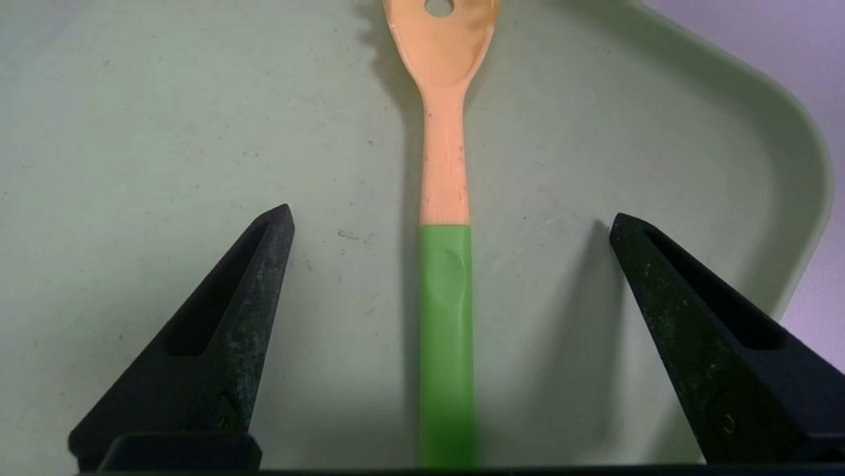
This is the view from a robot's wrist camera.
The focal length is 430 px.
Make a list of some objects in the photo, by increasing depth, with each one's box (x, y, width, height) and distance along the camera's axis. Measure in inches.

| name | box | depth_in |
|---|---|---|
| orange and green spoon | [384, 0, 115, 468] | 5.0 |
| light green tray | [0, 0, 831, 474] | 5.1 |

